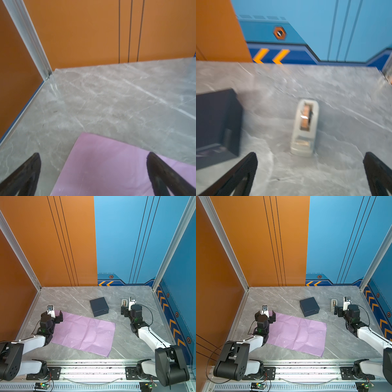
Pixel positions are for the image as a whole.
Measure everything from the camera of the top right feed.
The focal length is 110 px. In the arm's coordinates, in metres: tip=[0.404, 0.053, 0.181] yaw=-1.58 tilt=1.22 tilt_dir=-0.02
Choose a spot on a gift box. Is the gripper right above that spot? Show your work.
Gift box: pixel (196, 122)
Spot straight below the gripper: (306, 183)
Gap right in the picture ~ -0.210 m
Gap up in the picture ~ 0.078 m
Picture right, in the arm's axes = (cos(yaw), sin(yaw)) = (cos(-1.58), sin(-1.58)) = (-0.009, -1.000)
Picture up, in the arm's axes = (-sin(yaw), cos(yaw)) = (1.000, -0.009)
Move = gap right * picture right + gap up * picture up = -0.210 * (-0.009, -1.000) + 0.078 * (1.000, -0.009) = (0.080, 0.209) m
Target = tip + move = (0.404, 0.053) + (0.080, 0.209) = (0.484, 0.262) m
Distance to move = sqrt(0.080**2 + 0.209**2) = 0.224 m
Lined up (within 0.02 m)? 0.224 >= 0.02, so no
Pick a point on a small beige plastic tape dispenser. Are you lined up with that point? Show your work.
Small beige plastic tape dispenser: pixel (305, 129)
Spot straight below the gripper: (306, 183)
Gap right in the picture ~ -0.006 m
Gap up in the picture ~ 0.088 m
Picture right, in the arm's axes = (cos(yaw), sin(yaw)) = (cos(-1.58), sin(-1.58)) = (-0.009, -1.000)
Picture up, in the arm's axes = (-sin(yaw), cos(yaw)) = (1.000, -0.009)
Move = gap right * picture right + gap up * picture up = -0.006 * (-0.009, -1.000) + 0.088 * (1.000, -0.009) = (0.088, 0.005) m
Target = tip + move = (0.404, 0.053) + (0.088, 0.005) = (0.492, 0.058) m
Distance to move = sqrt(0.088**2 + 0.005**2) = 0.088 m
Lined up (within 0.02 m)? 0.088 >= 0.02, so no
